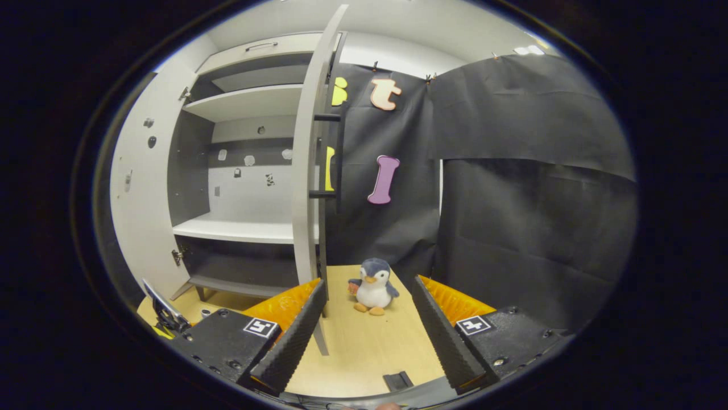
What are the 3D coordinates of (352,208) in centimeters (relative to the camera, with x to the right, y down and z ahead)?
(-5.9, -0.3, 88.6)

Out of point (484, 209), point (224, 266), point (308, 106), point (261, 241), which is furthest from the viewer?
point (484, 209)

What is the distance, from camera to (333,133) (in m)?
0.788

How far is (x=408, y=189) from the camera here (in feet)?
3.038

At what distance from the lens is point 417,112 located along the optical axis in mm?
847

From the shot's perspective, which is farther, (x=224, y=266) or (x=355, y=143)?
(x=355, y=143)

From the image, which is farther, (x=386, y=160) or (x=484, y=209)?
(x=386, y=160)

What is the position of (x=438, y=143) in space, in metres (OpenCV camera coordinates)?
(0.383, -0.385, 0.837)

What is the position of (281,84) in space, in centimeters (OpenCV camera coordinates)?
(-32.5, -54.6, 48.4)

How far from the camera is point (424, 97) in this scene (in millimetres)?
838

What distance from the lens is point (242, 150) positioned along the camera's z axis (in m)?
0.492

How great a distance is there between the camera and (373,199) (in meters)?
0.896

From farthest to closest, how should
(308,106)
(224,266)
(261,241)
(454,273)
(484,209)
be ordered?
(454,273) → (484,209) → (224,266) → (261,241) → (308,106)

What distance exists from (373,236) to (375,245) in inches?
2.43

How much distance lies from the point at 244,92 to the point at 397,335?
955 millimetres

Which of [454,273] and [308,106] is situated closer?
[308,106]

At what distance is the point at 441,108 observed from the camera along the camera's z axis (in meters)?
0.780

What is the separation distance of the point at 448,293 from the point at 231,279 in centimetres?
64.4

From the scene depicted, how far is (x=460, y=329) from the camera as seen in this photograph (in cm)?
6.1

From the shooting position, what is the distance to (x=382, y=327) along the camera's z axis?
512mm

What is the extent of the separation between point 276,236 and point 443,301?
1.292 ft

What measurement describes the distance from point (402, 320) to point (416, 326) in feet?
0.184

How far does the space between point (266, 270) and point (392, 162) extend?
78.3cm
